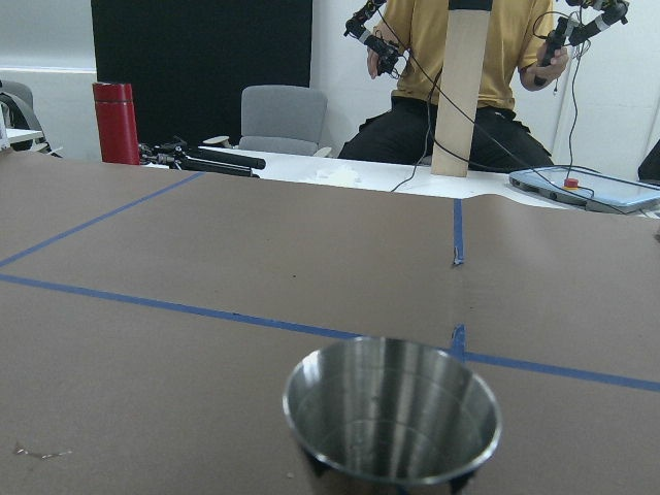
depth at point (x=251, y=311): 37 cm
point (x=343, y=76) to point (x=453, y=39) straight line: 138 cm
farther from lens, point (x=302, y=390) or point (x=453, y=39): point (x=453, y=39)
